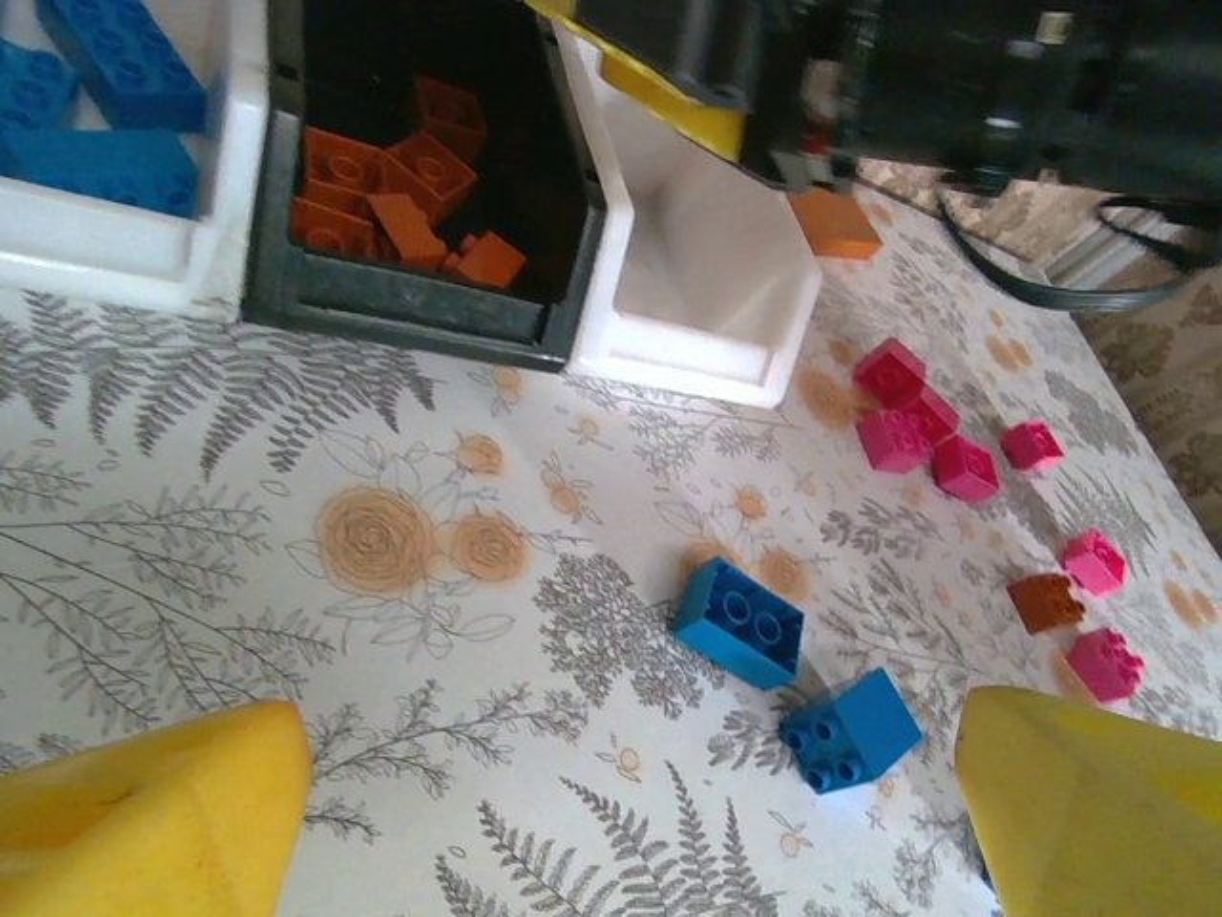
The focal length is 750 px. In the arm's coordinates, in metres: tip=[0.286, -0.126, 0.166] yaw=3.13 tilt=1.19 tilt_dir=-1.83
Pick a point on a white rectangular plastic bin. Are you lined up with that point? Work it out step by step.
White rectangular plastic bin: at (65, 243)
Where the gripper would land if lowered vertically: (336, 893)
Gap right in the image ≈ -0.119 m
Gap up in the image ≈ 0.147 m
Image right, in the arm's axes = (cos(yaw), sin(yaw)) = (cos(3.13), sin(3.13)) = (-1.000, 0.012)
Image up, in the arm's axes = (-sin(yaw), cos(yaw)) = (-0.012, -1.000)
Move = gap right × image right + gap up × image up = -0.119 × (-1.000, 0.012) + 0.147 × (-0.012, -1.000) = (0.117, -0.148) m
New position = tip + move = (0.286, -0.126) + (0.117, -0.148) = (0.403, -0.274) m
Length of the move = √(0.117² + (-0.148)²) = 0.189 m
Lined up (within 0.02 m)? 0.189 ≥ 0.02, so no
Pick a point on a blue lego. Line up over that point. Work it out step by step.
Blue lego: at (739, 625)
Where the gripper would land if lowered vertically: (336, 893)
Gap right in the image ≈ 0.132 m
Gap up in the image ≈ 0.100 m
Image right, in the arm's axes = (cos(yaw), sin(yaw)) = (cos(3.13), sin(3.13)) = (-1.000, 0.012)
Image up, in the arm's axes = (-sin(yaw), cos(yaw)) = (-0.012, -1.000)
Move = gap right × image right + gap up × image up = 0.132 × (-1.000, 0.012) + 0.100 × (-0.012, -1.000) = (-0.133, -0.098) m
New position = tip + move = (0.286, -0.126) + (-0.133, -0.098) = (0.153, -0.224) m
Length of the move = √((-0.133)² + (-0.098)²) = 0.165 m
Lined up before moving (within 0.02 m)? 0.165 ≥ 0.02, so no
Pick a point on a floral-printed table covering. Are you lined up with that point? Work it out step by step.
Floral-printed table covering: at (430, 549)
Where the gripper would land if lowered vertically: (336, 893)
Gap right in the image ≈ 0.009 m
Gap up in the image ≈ 0.106 m
Image right, in the arm's axes = (cos(yaw), sin(yaw)) = (cos(3.13), sin(3.13)) = (-1.000, 0.012)
Image up, in the arm's axes = (-sin(yaw), cos(yaw)) = (-0.012, -1.000)
Move = gap right × image right + gap up × image up = 0.009 × (-1.000, 0.012) + 0.106 × (-0.012, -1.000) = (-0.010, -0.106) m
New position = tip + move = (0.286, -0.126) + (-0.010, -0.106) = (0.276, -0.232) m
Length of the move = √((-0.010)² + (-0.106)²) = 0.106 m
Lined up (within 0.02 m)? 0.106 ≥ 0.02, so no
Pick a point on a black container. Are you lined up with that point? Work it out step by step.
Black container: at (346, 58)
Where the gripper would land if lowered vertically: (336, 893)
Gap right in the image ≈ -0.078 m
Gap up in the image ≈ 0.326 m
Image right, in the arm's axes = (cos(yaw), sin(yaw)) = (cos(3.13), sin(3.13)) = (-1.000, 0.012)
Image up, in the arm's axes = (-sin(yaw), cos(yaw)) = (-0.012, -1.000)
Move = gap right × image right + gap up × image up = -0.078 × (-1.000, 0.012) + 0.326 × (-0.012, -1.000) = (0.074, -0.327) m
New position = tip + move = (0.286, -0.126) + (0.074, -0.327) = (0.360, -0.453) m
Length of the move = √(0.074² + (-0.327)²) = 0.335 m
Lined up (within 0.02 m)? 0.335 ≥ 0.02, so no
